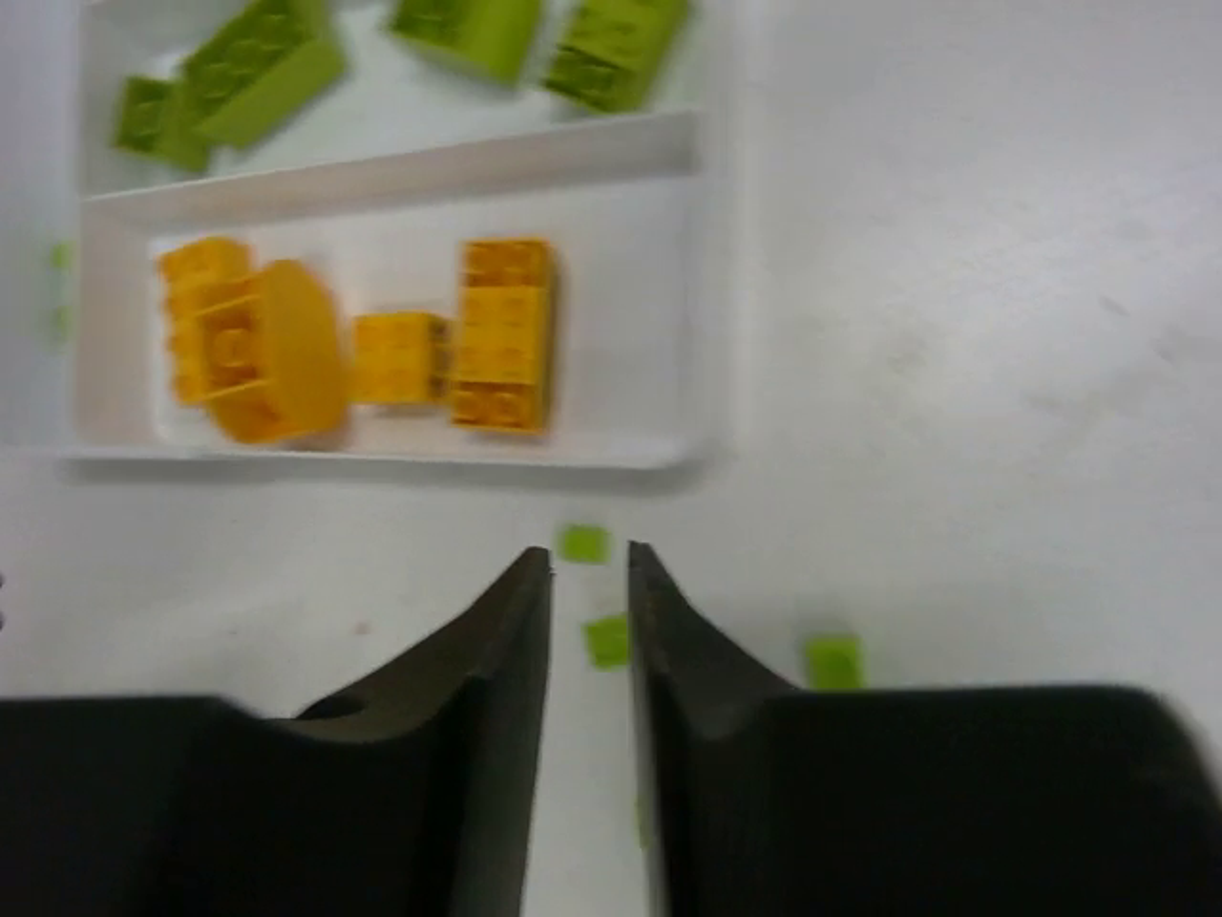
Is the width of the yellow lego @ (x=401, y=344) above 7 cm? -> Nope.
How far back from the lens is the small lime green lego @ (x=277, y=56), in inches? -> 10.8 in.
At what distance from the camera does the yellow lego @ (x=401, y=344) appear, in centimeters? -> 25.3 cm.
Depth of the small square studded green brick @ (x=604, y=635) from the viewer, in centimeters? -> 25.1 cm.
